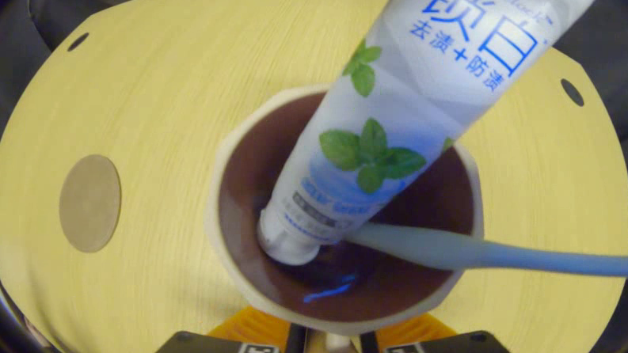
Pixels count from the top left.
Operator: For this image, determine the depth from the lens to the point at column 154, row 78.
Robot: 18.3 centimetres
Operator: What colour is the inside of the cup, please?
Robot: The inside of the cup is dark brown.
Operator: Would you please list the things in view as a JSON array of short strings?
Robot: ["toothpaste tube", "cup", "light blue handle", "wood-look tabletop", "gripper fingers"]
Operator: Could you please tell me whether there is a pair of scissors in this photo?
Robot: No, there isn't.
